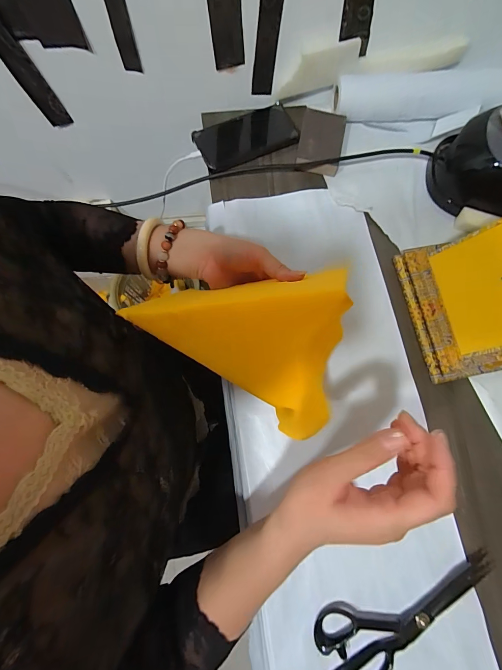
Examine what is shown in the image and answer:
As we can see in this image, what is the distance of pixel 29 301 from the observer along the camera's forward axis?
25.1cm

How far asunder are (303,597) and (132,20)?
0.79 meters

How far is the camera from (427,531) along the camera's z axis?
404 mm

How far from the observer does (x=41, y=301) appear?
10.28 inches

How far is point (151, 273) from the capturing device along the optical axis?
0.41 meters

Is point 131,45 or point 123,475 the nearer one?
point 123,475

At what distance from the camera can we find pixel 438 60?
1.669 ft

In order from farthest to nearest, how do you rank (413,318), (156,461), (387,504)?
(413,318), (156,461), (387,504)

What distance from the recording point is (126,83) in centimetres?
51.2

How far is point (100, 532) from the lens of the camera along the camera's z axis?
0.22 meters

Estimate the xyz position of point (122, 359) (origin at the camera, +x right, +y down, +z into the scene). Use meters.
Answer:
(-0.123, 0.024, 0.303)

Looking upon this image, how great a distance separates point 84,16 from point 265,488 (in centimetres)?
67.1

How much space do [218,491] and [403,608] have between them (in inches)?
11.29

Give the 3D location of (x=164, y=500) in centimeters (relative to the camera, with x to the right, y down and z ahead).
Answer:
(-8.0, 15.5, 29.0)

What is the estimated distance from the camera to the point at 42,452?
0.20 metres

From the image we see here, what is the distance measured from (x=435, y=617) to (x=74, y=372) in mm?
487

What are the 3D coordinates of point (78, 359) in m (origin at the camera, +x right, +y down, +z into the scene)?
(-0.143, 0.021, 0.262)

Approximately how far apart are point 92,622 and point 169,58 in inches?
26.33

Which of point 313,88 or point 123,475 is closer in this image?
point 123,475

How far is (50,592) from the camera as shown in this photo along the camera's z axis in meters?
0.19

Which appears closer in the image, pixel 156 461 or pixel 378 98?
pixel 156 461

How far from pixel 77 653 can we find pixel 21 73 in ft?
2.29

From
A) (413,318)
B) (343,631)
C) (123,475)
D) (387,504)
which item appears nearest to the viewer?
(387,504)
